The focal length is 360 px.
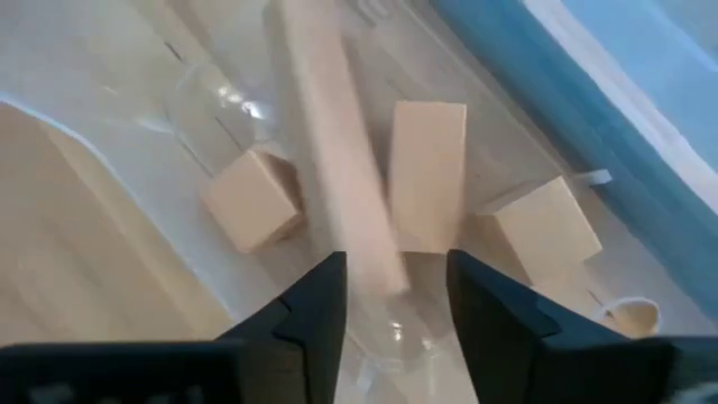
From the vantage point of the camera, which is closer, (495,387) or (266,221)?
(495,387)

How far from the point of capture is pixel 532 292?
3.03 inches

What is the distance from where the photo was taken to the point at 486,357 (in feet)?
0.255

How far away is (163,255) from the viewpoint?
6.91 inches

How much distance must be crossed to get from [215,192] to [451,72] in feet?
0.382

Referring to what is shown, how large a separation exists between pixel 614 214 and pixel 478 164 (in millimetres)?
64

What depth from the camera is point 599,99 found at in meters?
0.139

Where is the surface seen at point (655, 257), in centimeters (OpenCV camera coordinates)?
(12.8, 2.4, 15.9)

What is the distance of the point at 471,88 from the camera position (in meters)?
0.167

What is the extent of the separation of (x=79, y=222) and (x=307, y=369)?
0.177 meters

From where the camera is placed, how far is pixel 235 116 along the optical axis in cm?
17.5

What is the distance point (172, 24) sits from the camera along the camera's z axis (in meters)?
0.179

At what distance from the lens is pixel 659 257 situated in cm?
15.8

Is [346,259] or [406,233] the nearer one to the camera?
[346,259]

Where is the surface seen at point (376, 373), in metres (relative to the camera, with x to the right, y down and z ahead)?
(0.005, 0.079, 0.168)

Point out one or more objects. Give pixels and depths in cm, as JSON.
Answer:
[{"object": "tan bar", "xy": [338, 168], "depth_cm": 14.7}]

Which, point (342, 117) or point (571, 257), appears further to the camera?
point (342, 117)

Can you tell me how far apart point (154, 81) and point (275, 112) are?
6.4cm
